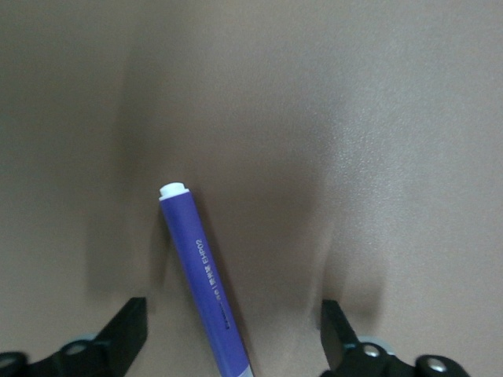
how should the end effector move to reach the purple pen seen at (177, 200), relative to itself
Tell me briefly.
Looks like 3 cm left, 6 cm up and 2 cm back.
